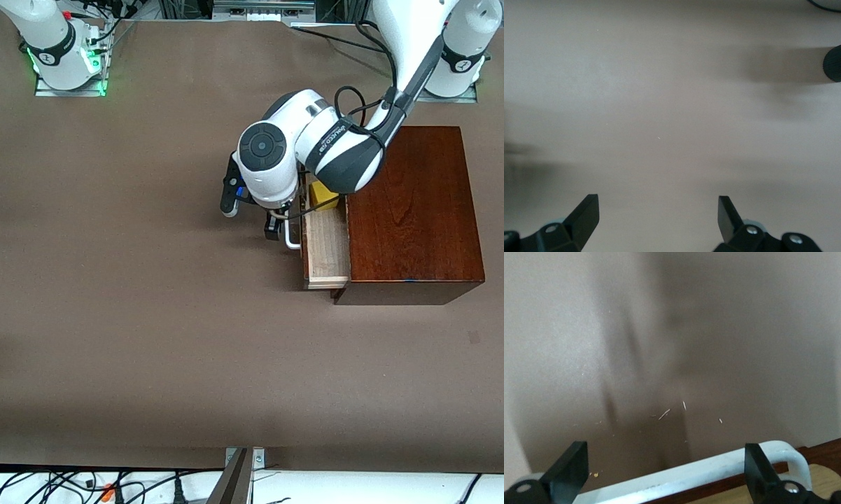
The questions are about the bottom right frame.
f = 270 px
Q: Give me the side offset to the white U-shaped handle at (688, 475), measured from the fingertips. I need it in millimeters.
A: right: 13 millimeters
